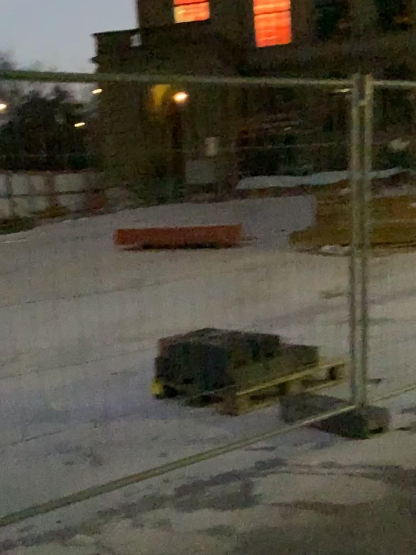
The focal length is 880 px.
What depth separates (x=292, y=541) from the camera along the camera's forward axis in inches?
140

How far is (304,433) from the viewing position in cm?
470

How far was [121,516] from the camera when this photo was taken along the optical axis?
383 cm

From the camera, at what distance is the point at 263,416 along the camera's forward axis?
453 cm
